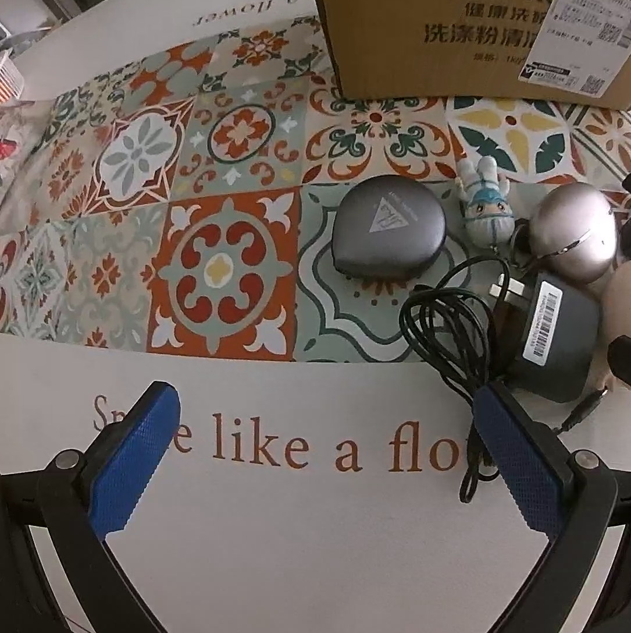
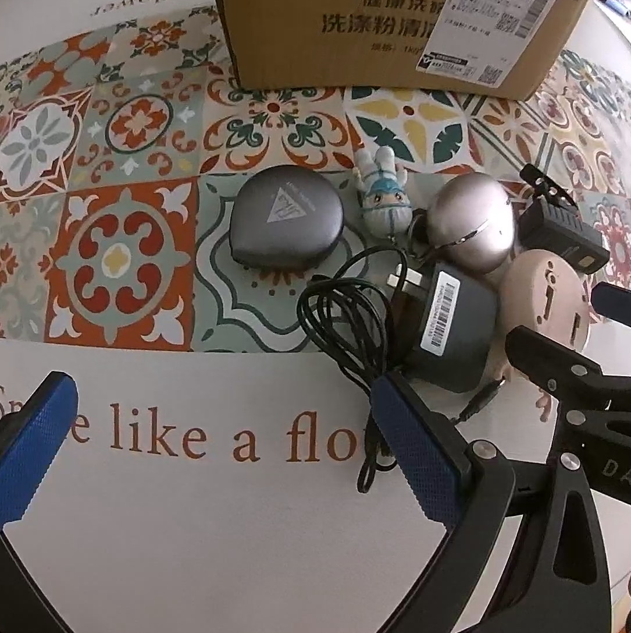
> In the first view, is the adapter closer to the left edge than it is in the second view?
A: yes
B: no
B
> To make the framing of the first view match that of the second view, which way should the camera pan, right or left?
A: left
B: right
B
